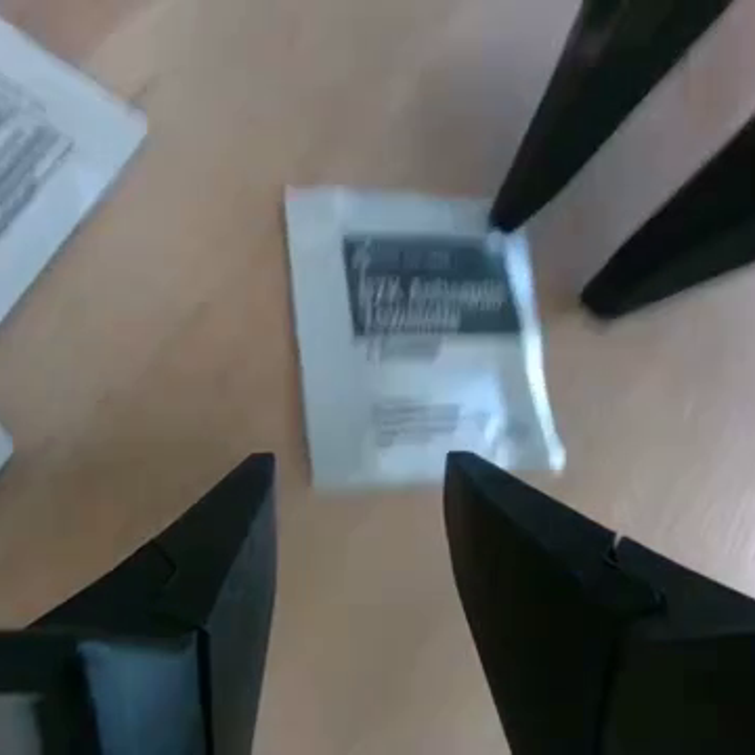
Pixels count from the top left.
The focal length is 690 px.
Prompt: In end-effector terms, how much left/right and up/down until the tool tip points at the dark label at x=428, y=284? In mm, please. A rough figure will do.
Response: 12 millimeters to the right and 25 millimeters up

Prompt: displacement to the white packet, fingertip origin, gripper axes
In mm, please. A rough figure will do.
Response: 10 millimeters to the right, 16 millimeters up and 30 millimeters forward

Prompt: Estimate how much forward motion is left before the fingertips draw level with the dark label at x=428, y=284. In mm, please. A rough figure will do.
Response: 37 millimeters

